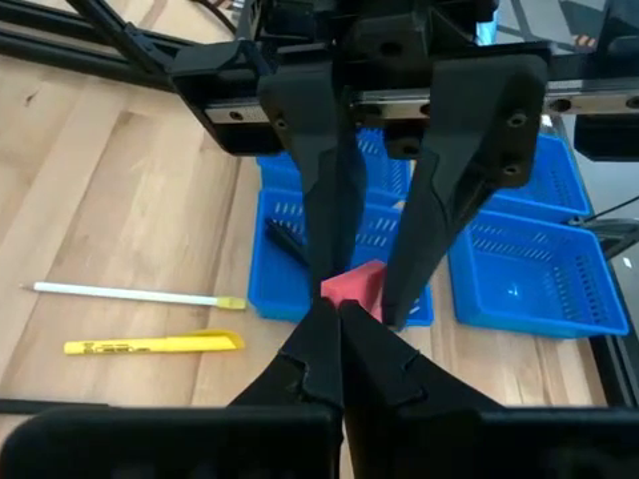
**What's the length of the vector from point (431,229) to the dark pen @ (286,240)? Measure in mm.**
290

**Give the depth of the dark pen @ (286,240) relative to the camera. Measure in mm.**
408

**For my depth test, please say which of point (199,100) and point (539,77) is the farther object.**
point (199,100)

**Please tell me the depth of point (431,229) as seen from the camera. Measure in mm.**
125

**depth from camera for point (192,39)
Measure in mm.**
541

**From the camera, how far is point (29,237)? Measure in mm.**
360

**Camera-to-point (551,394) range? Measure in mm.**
413

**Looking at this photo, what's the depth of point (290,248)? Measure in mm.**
408

